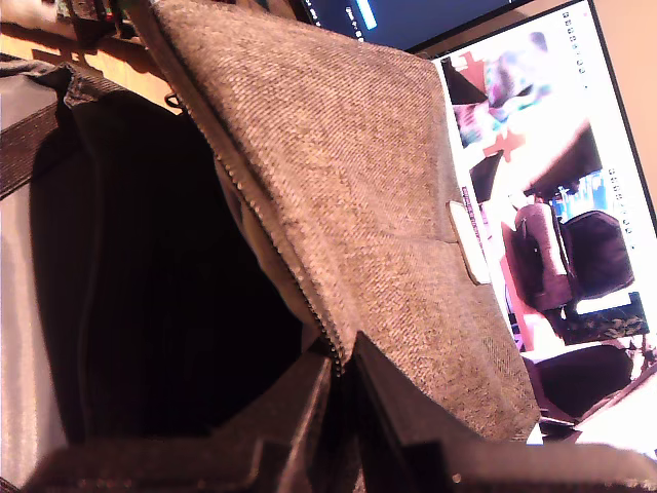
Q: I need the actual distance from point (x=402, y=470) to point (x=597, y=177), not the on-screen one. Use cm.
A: 52.8
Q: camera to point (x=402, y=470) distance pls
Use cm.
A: 7.4
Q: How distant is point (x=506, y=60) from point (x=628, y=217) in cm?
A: 22.0
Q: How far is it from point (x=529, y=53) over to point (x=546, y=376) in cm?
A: 36.5
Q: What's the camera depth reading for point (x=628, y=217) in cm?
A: 50.1
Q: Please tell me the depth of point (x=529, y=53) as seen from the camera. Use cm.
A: 52.7
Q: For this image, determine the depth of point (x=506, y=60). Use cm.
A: 53.3
